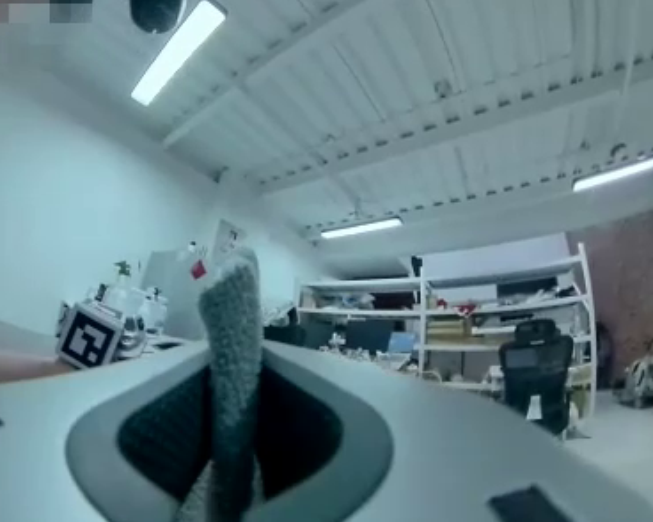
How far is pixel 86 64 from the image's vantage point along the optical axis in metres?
1.498

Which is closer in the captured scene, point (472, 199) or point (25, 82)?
point (25, 82)

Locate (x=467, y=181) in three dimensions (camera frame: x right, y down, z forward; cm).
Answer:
(197.2, -98.6, 360.7)

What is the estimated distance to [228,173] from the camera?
3415 mm

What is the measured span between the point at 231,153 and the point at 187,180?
0.693 meters

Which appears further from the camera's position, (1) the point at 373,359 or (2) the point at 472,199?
(2) the point at 472,199

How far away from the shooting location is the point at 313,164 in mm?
3375

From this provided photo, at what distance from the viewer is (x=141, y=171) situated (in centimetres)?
239.4

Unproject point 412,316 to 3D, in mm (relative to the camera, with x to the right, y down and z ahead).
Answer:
(1200, 781, 3922)

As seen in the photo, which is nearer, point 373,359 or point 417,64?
point 417,64

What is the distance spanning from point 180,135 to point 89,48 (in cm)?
138.2

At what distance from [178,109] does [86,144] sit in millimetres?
1116

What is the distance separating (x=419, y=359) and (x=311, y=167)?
280.5 cm

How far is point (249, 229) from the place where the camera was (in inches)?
146.72

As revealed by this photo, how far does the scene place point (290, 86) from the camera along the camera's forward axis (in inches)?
85.91

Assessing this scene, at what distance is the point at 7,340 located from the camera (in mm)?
386

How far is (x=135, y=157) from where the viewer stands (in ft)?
7.643

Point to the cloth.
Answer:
(226, 393)
